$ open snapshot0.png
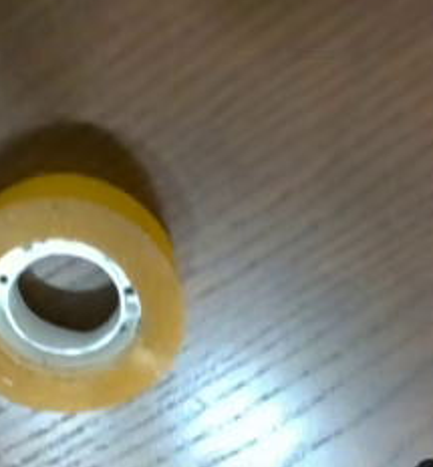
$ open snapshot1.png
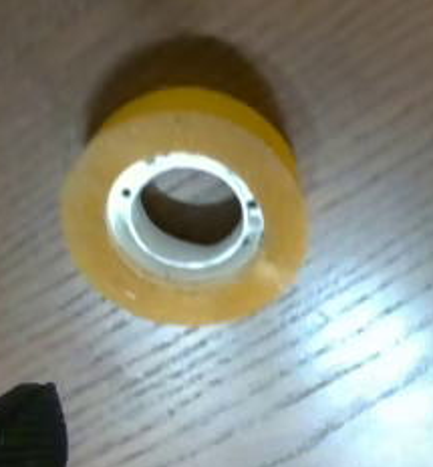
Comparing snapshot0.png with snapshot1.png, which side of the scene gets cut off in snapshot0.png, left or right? Left
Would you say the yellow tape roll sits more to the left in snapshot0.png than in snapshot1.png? Yes
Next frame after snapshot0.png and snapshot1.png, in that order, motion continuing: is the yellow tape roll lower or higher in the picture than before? Higher
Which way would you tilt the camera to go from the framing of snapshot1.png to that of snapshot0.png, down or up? Up
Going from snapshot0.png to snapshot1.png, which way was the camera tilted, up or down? Down
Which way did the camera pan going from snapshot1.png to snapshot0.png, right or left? Right
